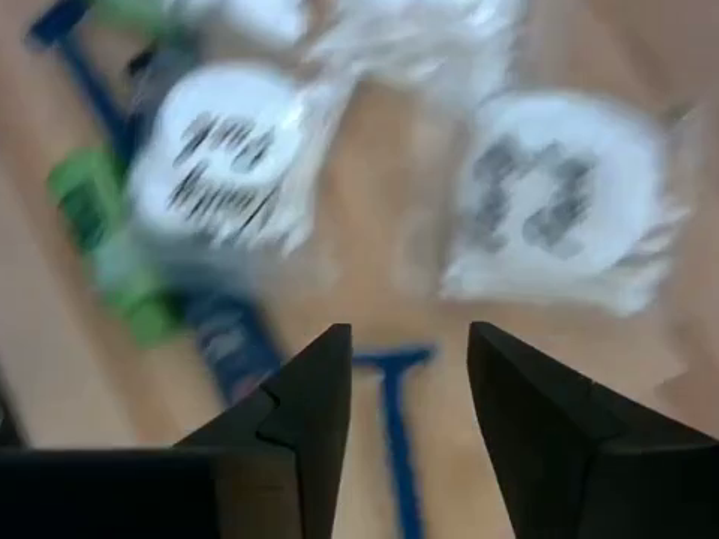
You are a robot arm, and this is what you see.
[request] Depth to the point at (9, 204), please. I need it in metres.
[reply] approx. 0.282 metres
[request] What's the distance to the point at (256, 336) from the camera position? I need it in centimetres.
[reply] approx. 22.6 centimetres
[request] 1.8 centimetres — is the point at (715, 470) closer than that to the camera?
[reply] no
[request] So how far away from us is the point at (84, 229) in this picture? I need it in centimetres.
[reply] approx. 23.5 centimetres
